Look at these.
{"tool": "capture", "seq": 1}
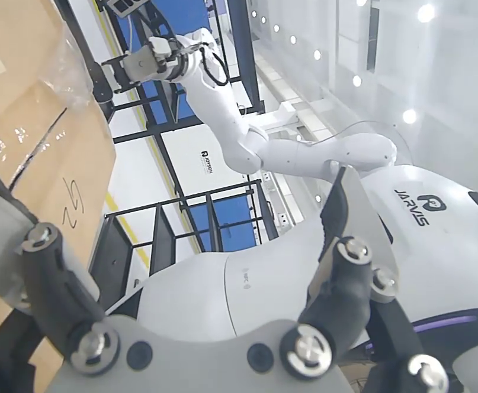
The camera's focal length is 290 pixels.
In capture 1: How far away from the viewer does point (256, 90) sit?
Roughly 1.03 meters.
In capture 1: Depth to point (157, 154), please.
3.41 meters from the camera.
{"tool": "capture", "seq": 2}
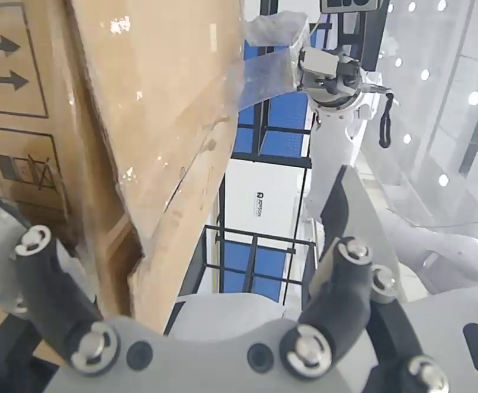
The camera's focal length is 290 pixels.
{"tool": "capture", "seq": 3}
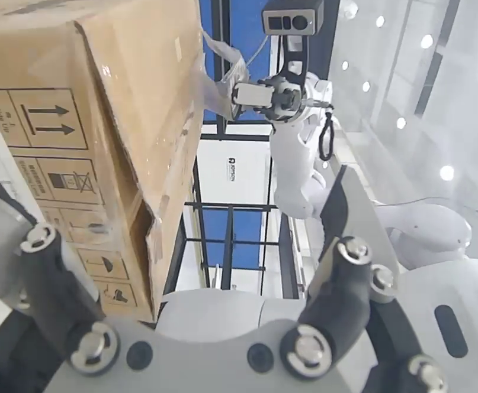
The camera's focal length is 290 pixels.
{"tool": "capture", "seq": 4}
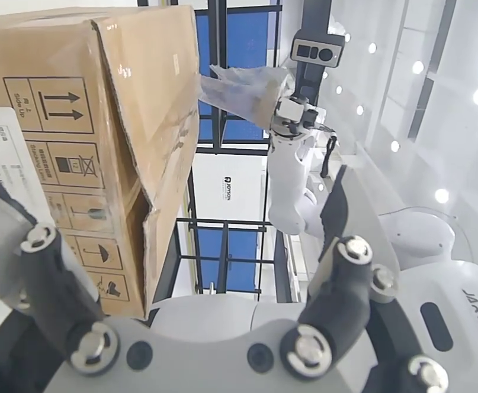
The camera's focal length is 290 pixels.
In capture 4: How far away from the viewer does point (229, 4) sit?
Estimated at 2.54 meters.
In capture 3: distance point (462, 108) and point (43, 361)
About 5.89 meters, straight-line.
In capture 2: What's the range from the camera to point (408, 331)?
0.08 meters from the camera.
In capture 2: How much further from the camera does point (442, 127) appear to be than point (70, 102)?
That's about 5.06 meters.
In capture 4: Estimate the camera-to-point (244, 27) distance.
I'd estimate 2.67 meters.
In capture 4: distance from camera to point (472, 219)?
I'd say 4.69 meters.
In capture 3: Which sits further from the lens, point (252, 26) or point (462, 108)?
Point (462, 108) is farther.
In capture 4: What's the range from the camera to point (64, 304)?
Its depth is about 0.06 meters.
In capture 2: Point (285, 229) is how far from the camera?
Roughly 3.79 meters.
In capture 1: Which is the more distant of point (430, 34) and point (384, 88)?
Looks like point (384, 88).
